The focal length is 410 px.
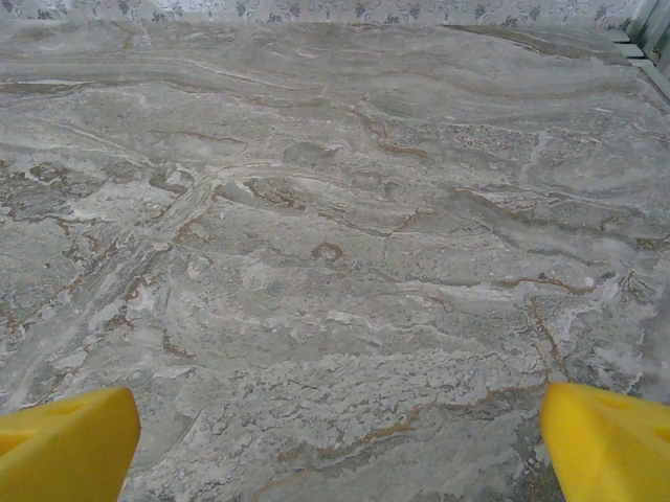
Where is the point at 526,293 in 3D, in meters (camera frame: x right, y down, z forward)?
(0.087, 0.019, 0.187)

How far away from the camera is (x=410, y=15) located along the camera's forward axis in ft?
1.276

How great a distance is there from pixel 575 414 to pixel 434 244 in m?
0.129

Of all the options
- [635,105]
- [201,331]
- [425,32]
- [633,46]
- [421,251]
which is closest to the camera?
[201,331]

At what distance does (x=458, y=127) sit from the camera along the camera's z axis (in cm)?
26.8

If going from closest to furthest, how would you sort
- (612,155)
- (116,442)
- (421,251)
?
(116,442)
(421,251)
(612,155)

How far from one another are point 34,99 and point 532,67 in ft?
1.219

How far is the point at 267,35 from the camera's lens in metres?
0.351

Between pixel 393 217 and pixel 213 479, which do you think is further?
pixel 393 217

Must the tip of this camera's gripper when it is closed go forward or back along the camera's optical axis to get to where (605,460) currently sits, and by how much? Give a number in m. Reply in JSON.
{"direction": "back", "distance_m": 0.020}

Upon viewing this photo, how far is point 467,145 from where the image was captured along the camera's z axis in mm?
255

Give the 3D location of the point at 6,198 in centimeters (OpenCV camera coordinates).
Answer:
(-18.3, -3.0, 22.5)

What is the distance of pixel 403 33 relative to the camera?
1.158 ft

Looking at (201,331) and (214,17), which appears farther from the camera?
(214,17)

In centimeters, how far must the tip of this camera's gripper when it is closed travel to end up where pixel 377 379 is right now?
7.2

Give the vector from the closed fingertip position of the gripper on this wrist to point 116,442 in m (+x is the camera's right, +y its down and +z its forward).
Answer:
(-0.048, 0.005, -0.007)

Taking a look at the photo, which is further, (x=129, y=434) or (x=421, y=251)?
(x=421, y=251)

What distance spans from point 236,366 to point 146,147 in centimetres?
16.2

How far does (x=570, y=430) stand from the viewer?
8.4 centimetres

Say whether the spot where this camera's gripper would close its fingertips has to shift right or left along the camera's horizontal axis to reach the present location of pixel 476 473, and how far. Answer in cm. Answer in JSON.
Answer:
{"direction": "right", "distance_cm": 4.8}

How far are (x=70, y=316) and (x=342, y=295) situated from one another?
0.396 feet

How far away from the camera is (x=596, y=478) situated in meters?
0.076

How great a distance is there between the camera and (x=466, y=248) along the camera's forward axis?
0.204 m

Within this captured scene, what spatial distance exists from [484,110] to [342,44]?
0.137 meters

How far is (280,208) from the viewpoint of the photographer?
22.0 centimetres

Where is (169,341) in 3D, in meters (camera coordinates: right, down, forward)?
(-0.070, 0.038, 0.172)

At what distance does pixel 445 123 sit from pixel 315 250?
0.136 metres
